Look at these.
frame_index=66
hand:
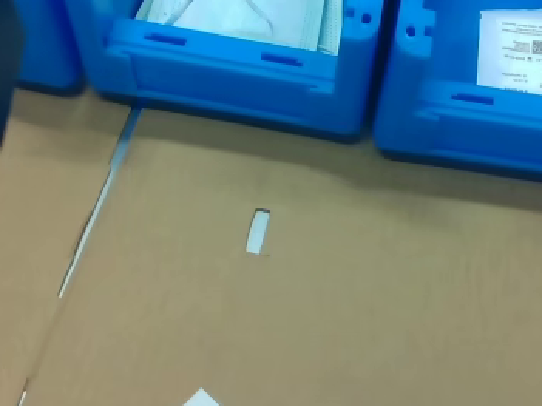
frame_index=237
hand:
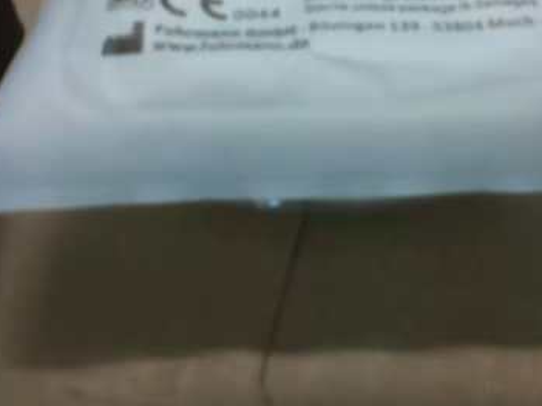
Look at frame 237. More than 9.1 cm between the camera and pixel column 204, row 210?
yes
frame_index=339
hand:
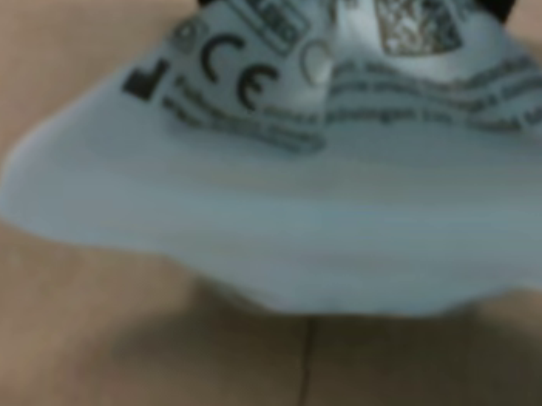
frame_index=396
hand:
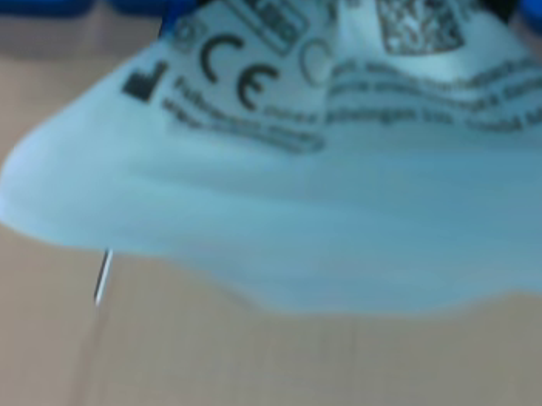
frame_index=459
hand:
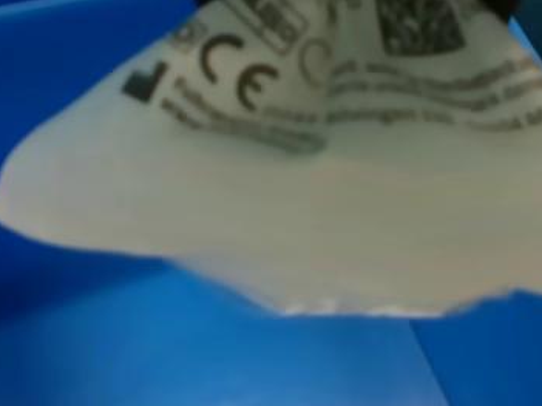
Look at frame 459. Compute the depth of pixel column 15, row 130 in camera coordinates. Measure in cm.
It's 24.7 cm away.
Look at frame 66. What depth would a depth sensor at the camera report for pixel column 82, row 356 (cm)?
Approximately 44.2 cm.
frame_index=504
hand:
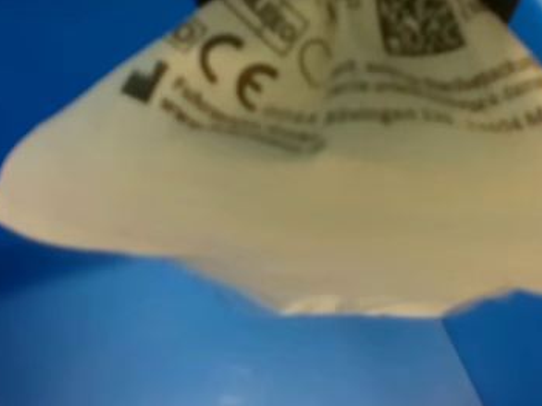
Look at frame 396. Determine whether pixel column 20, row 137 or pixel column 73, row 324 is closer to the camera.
Pixel column 73, row 324 is in front.
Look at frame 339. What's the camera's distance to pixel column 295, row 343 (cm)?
It's 10.7 cm away.
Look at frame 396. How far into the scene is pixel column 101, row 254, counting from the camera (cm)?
Maybe 30.5 cm.
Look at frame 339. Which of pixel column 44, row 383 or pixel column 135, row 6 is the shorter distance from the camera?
Pixel column 44, row 383 is closest.
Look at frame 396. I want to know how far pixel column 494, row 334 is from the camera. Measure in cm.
I'd say 28.0 cm.
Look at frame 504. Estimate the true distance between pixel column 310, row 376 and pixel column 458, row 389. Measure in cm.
About 4.0 cm.
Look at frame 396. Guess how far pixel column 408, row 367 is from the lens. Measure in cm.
I'd say 27.6 cm.
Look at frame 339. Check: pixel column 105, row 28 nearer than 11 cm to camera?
no
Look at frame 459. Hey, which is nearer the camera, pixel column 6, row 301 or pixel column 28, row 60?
Pixel column 28, row 60.
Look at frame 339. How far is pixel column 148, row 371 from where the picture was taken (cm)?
Depth: 10.5 cm.
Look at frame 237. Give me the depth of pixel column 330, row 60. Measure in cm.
9.8 cm from the camera.
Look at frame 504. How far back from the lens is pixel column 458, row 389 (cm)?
The camera is 26.4 cm from pixel column 458, row 389.
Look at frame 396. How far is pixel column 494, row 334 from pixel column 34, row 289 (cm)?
About 14.0 cm.
